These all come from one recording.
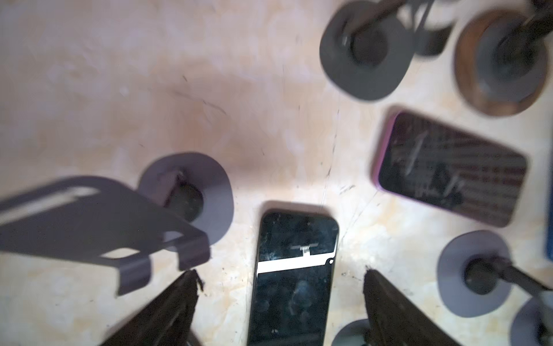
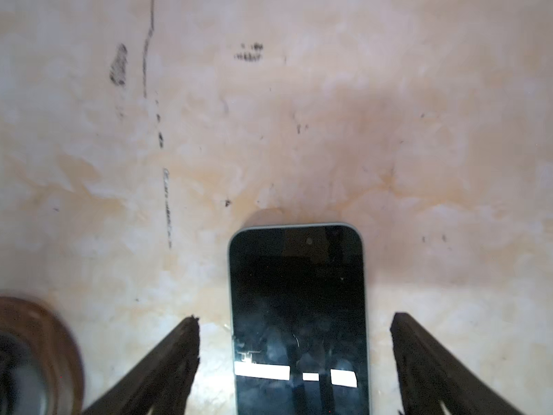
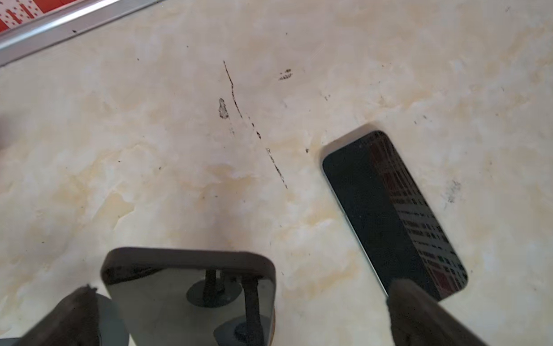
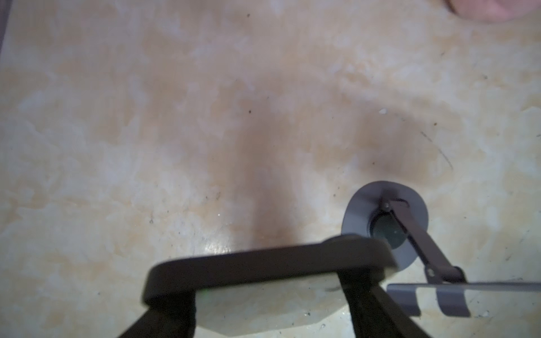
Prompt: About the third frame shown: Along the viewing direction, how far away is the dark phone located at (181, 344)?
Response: 17.1 centimeters

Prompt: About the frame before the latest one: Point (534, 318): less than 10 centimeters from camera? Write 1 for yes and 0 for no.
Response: 0

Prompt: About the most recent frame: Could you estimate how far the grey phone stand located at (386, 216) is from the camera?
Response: 17.3 centimeters

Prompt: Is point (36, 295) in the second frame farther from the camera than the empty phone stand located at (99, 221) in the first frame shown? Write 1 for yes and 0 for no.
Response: 1

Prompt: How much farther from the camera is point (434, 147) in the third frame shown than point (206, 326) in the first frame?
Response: 12.7 centimeters

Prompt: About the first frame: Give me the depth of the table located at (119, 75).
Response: 16.7 centimeters

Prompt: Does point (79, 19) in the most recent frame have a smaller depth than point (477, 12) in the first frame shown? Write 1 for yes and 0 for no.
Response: 1

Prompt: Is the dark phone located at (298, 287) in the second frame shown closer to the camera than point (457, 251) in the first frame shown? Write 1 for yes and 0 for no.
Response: 1

